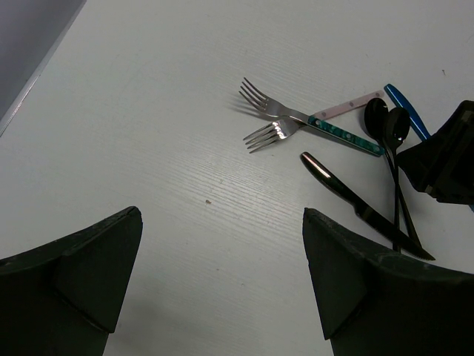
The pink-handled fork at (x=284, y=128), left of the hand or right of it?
Right
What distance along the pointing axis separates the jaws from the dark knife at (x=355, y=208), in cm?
Around 12.9 cm
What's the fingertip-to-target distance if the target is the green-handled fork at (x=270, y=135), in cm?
Around 24.2 cm
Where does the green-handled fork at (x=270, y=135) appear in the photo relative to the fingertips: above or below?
Above
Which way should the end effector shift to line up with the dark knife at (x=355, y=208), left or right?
Right
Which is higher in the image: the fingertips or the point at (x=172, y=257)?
The fingertips
